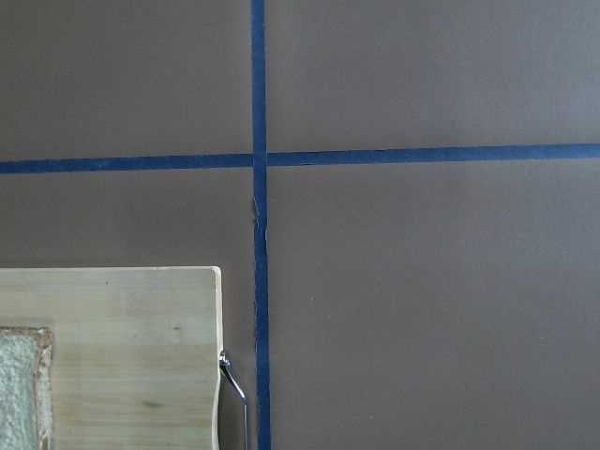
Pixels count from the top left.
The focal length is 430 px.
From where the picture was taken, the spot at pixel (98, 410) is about 12 in away.
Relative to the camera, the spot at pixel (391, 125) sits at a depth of 13 in.
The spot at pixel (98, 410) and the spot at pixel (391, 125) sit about 12 in from each other.
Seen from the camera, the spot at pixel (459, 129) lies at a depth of 13 in.
